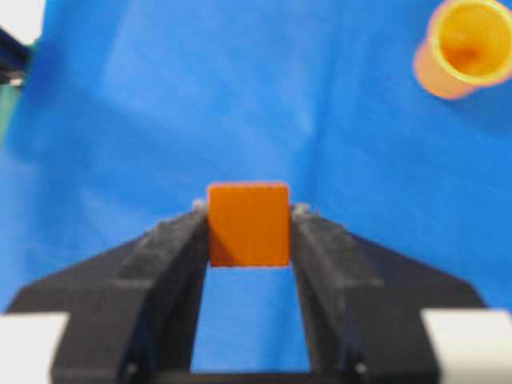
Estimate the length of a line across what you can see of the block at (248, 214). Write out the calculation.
Real span ≈ 2.5 cm
Edges: (248, 182), (248, 266)
Span in the image = 266 − 182 = 84 px
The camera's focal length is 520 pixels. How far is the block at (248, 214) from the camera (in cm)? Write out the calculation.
Depth = focal length × real span / span in the image = 520 × 2.5 / 84 = 15.5 cm
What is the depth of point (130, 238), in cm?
39.5
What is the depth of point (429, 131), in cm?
39.9
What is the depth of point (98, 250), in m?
0.40
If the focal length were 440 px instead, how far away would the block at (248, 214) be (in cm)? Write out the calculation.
Depth = focal length × real span / span in the image = 440 × 2.5 / 84 = 13.1 cm
